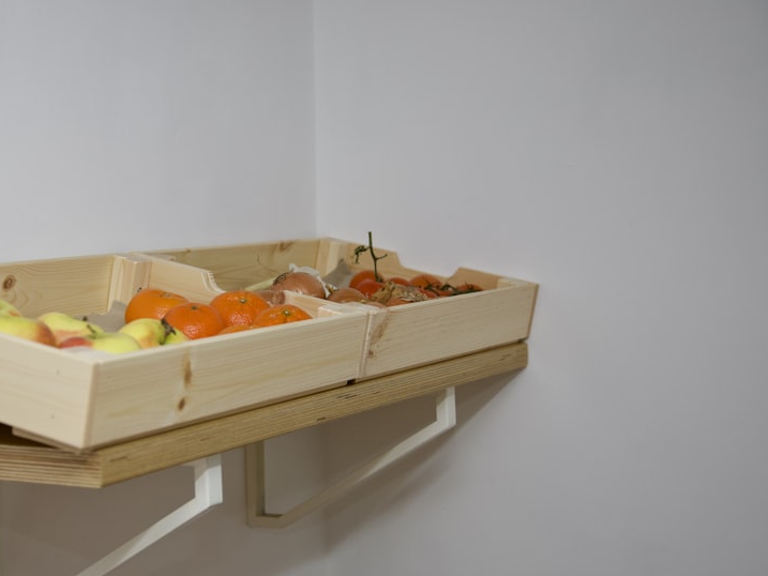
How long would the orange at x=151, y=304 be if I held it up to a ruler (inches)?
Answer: About 2.4 in
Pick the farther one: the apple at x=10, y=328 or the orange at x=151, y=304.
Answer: The orange
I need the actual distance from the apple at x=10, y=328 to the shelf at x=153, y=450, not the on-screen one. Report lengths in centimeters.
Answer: About 15.9 cm
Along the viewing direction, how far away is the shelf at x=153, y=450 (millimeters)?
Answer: About 1337 mm
